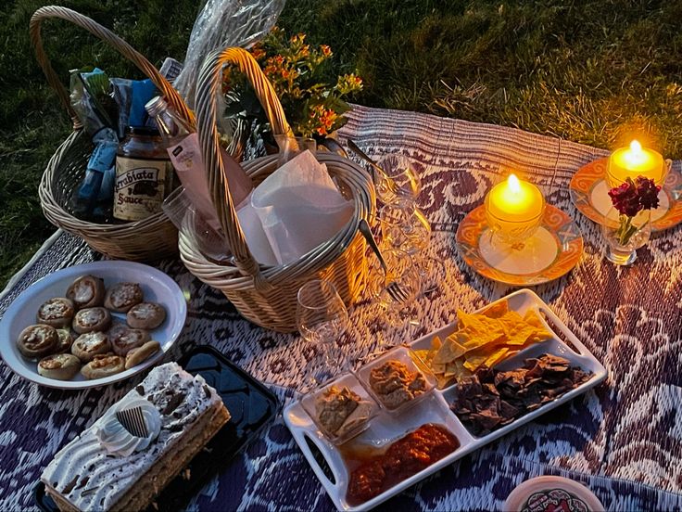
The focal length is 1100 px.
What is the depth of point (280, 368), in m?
1.411
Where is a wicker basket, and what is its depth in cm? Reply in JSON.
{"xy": [246, 274], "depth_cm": 130.3}
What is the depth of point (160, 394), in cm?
128.5
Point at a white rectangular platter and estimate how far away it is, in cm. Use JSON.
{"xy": [439, 409], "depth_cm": 132.1}
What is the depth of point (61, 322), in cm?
143.7
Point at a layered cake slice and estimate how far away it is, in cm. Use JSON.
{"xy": [137, 444], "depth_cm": 124.0}
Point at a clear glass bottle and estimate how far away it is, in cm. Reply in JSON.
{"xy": [195, 161], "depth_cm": 139.1}
